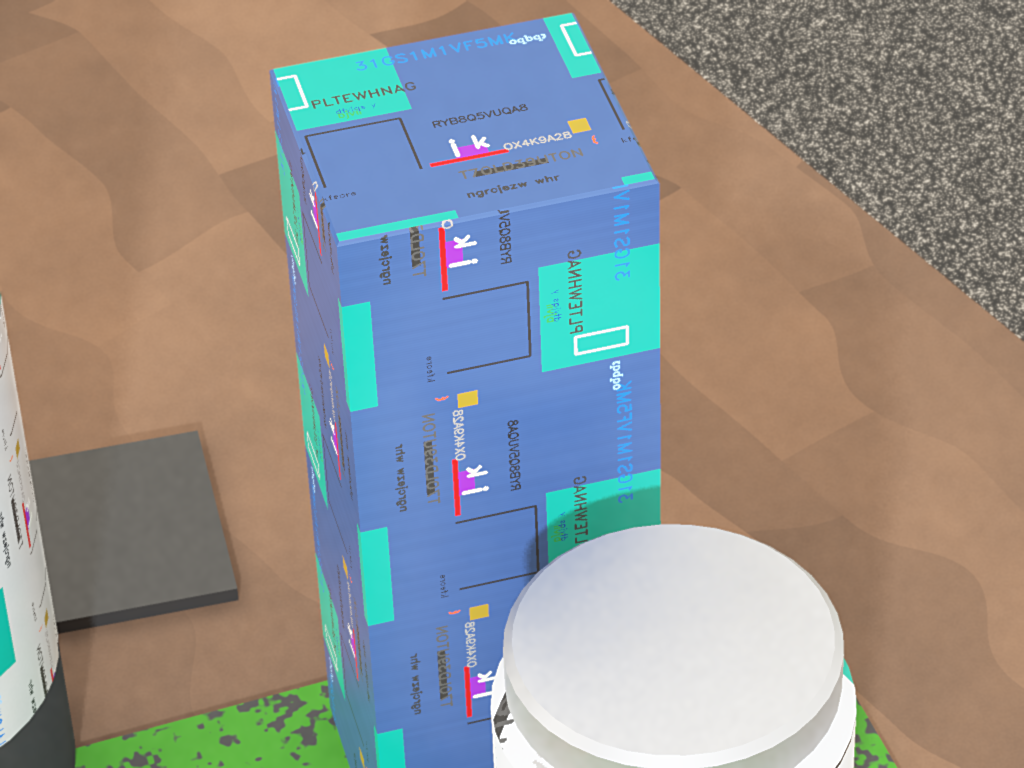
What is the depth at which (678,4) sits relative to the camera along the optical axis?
249.3 cm

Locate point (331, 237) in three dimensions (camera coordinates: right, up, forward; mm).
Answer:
(-39, 31, 753)

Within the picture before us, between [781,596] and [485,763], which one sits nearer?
[781,596]

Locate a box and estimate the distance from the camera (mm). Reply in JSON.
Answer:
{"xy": [462, 356], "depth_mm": 778}

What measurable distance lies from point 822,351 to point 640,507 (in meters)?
0.23

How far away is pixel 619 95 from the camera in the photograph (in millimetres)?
1141

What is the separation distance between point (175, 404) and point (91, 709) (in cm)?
12.3

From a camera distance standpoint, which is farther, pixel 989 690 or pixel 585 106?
pixel 989 690

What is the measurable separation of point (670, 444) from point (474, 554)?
204 millimetres

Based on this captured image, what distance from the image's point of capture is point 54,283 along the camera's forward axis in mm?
1078

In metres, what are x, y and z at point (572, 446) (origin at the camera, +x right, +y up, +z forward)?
(0.014, -0.014, 0.805)

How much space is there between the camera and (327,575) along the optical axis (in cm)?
88.3

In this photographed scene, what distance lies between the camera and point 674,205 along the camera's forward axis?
109.7 centimetres

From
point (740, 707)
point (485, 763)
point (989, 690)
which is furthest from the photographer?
point (989, 690)

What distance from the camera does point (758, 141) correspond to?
3.676 feet

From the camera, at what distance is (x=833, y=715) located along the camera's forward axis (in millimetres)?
762

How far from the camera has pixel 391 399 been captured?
781 millimetres

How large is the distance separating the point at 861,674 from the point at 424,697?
151mm
